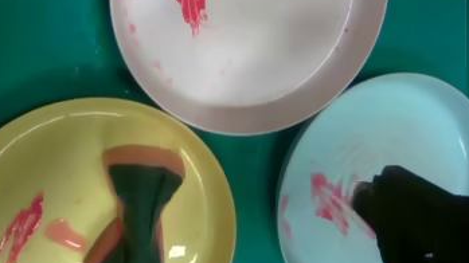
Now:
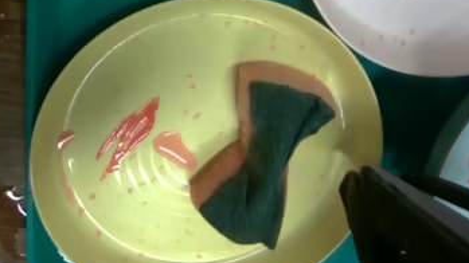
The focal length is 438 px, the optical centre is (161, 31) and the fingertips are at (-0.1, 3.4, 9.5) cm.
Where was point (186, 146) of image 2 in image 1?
[74, 230]
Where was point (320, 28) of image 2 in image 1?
[159, 113]
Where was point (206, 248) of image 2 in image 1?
out of view
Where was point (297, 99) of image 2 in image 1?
[146, 174]
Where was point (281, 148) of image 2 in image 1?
[142, 218]
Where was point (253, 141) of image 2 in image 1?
[124, 216]
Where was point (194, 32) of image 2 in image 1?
[62, 131]
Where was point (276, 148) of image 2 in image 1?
[138, 218]
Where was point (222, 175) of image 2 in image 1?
[104, 251]
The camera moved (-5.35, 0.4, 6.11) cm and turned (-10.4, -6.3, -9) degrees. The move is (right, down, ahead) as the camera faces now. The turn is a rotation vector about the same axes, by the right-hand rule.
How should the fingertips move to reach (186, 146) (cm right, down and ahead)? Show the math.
In image 1: (74, 230)
Lens distortion: small
Corrected for the turn = (74, 230) rotated by (10.4, 6.3, 9) degrees = (105, 127)
Disparity in x = 105 − 186 = -81 px
Pixels from centre = 105 − 161 = -56 px
Depth = (focal length × move right − pixels from centre × move ahead) / disparity = (438 × (-5.35) − (-56) × 6.11) / (-81) = (-2343.3 − (-342.16)) / (-81) = -2001.14 / (-81) = 24.7 cm
Right of the camera = (x − centre x) × depth / focal length = (186 − 161) × 24.7 / 438 = 1.4 cm
Down from the camera = (y − centre y) × depth / focal length = (146 − 31) × 24.7 / 438 = 6.5 cm
Offset = (right, down, depth) − fingertips = (1.4, 6.5, 24.7) − (-0.1, 3.4, 9.5) = (1.5, 3.1, 15.2) cm
If I closed now, would that point be between the fingertips? no
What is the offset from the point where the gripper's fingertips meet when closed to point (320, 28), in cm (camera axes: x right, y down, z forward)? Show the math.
In image 1: (159, 113)
Lens distortion: small
Corrected for the turn = (159, 113) rotated by (10.4, 6.3, 9) degrees = (200, 35)
Disparity in x = 200 − 320 = -120 px
Pixels from centre = 200 − 161 = 39 px
Depth = (focal length × move right − pixels from centre × move ahead) / disparity = (438 × (-5.35) − 39 × 6.11) / (-120) = (-2343.3 − 238.29) / (-120) = -2581.59 / (-120) = 21.5 cm
Right of the camera = (x − centre x) × depth / focal length = (320 − 161) × 21.5 / 438 = 7.8 cm
Down from the camera = (y − centre y) × depth / focal length = (28 − 31) × 21.5 / 438 = -0.1 cm
Offset = (right, down, depth) − fingertips = (7.8, -0.1, 21.5) − (-0.1, 3.4, 9.5) = (7.9, -3.5, 12.0) cm
If I closed now, would that point be between the fingertips? no
